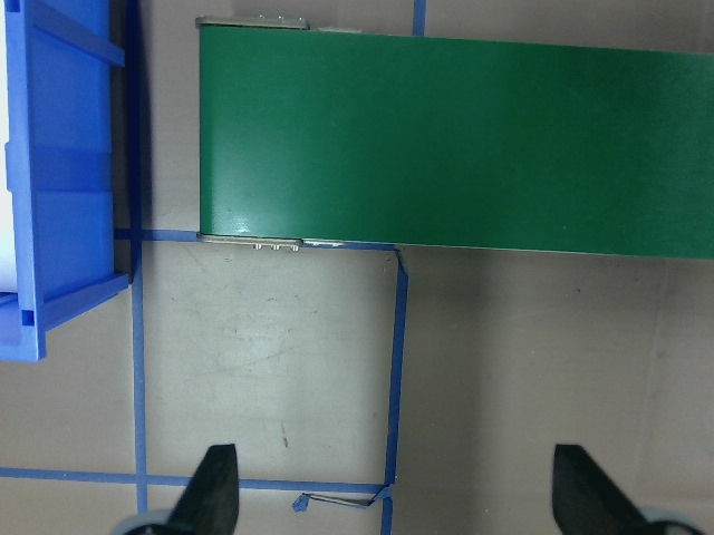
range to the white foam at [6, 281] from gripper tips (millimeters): 420
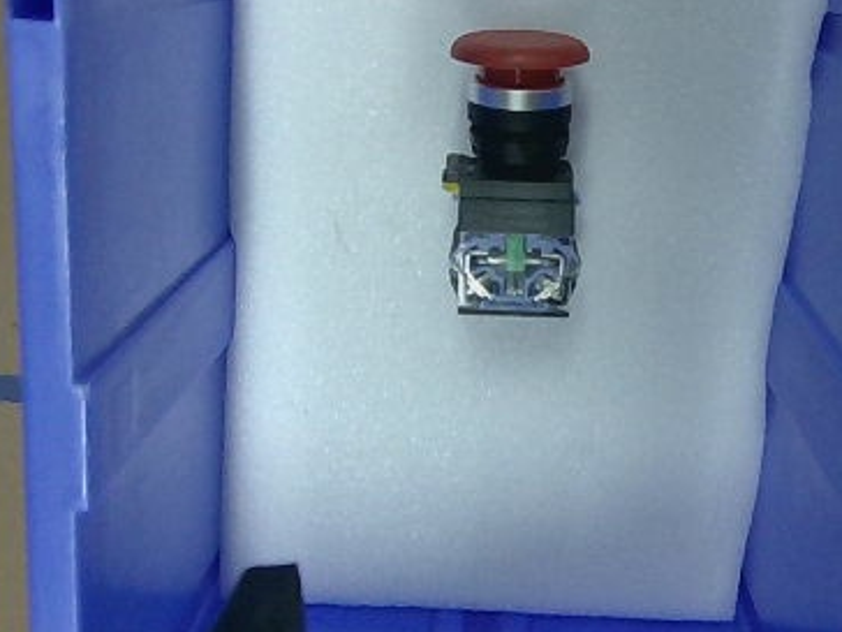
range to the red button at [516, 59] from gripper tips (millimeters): 157
